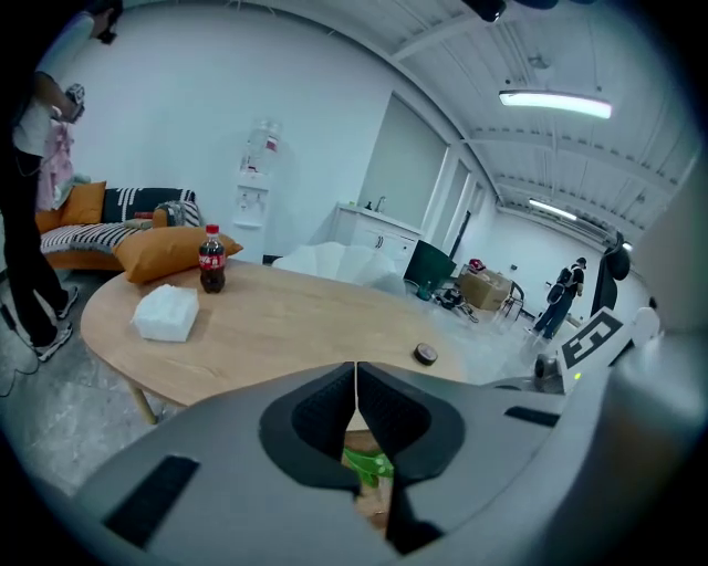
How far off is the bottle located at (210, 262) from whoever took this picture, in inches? Looks like 11.7 in.
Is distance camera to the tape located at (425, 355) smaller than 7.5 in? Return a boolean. False
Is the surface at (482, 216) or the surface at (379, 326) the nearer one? The surface at (379, 326), it seems.
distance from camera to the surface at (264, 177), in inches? I'd say 41.9 in.
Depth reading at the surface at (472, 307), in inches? Close to 93.0 in.
